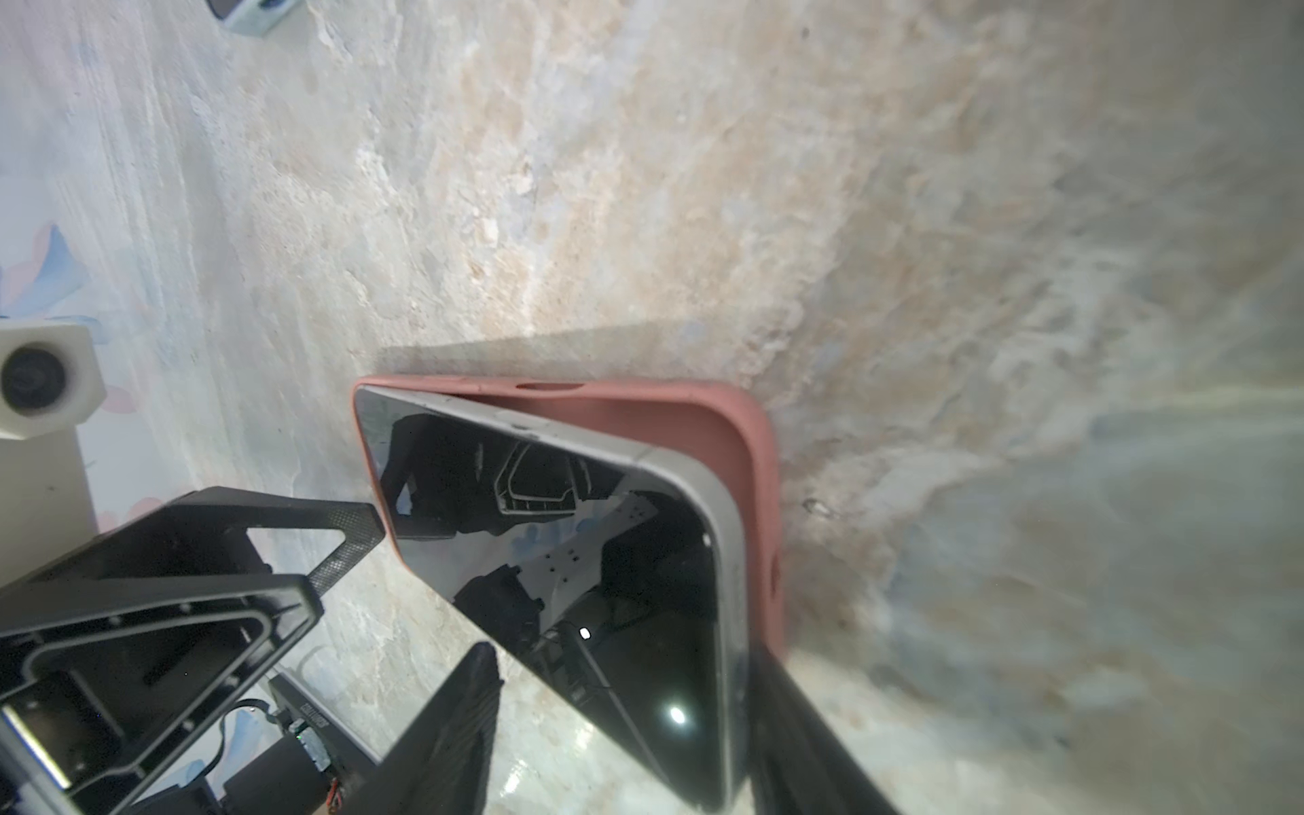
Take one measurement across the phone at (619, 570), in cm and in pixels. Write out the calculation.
Physical size ≈ 11.1 cm
Endpoints: (405, 390), (746, 676)
Size in pixels = √((746 − 405)² + (676 − 390)²) = 445 px
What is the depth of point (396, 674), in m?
0.253
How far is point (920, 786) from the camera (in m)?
0.093
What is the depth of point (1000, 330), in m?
0.066
